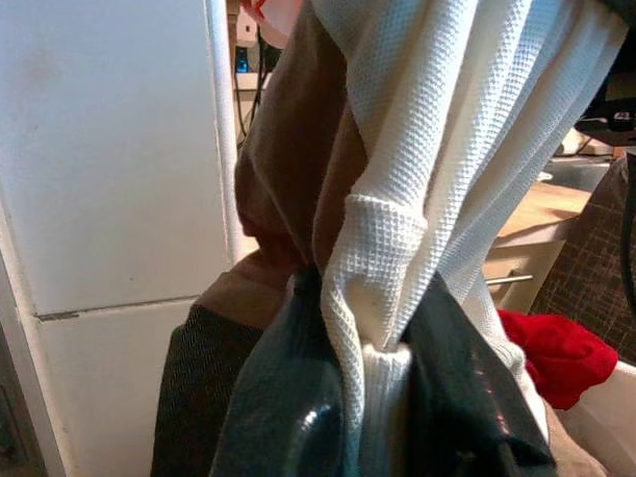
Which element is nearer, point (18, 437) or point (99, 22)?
point (99, 22)

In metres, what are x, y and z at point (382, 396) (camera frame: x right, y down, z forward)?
(0.009, 0.023, 0.062)

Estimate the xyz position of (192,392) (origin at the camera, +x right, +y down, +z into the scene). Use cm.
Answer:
(-3.5, 4.2, 11.6)

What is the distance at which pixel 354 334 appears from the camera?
60mm

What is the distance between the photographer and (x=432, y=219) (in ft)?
0.212

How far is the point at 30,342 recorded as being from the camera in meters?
0.262

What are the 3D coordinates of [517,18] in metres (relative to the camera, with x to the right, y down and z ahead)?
(0.031, -0.035, 0.065)

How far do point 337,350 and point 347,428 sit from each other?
0.038 ft

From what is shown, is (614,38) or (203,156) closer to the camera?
(614,38)

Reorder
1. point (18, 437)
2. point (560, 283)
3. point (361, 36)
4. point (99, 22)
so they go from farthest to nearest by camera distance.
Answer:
1. point (560, 283)
2. point (18, 437)
3. point (99, 22)
4. point (361, 36)

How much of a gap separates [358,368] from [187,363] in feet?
0.241

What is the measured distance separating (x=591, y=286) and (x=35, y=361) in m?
0.651

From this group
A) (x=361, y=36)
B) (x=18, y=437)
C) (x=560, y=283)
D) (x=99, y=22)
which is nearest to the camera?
(x=361, y=36)

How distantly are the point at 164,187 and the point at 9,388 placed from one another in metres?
0.160

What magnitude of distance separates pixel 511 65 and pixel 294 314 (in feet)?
0.186

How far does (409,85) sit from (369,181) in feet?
0.053

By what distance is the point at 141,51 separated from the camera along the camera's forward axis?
9.20 inches

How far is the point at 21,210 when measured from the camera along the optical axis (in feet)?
0.784

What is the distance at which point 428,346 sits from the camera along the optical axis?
0.061 metres

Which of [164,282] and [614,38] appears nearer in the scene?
[614,38]

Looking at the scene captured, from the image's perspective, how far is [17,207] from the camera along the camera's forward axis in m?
0.237

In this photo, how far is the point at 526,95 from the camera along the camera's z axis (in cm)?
8.2

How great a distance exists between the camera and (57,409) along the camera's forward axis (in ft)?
0.924
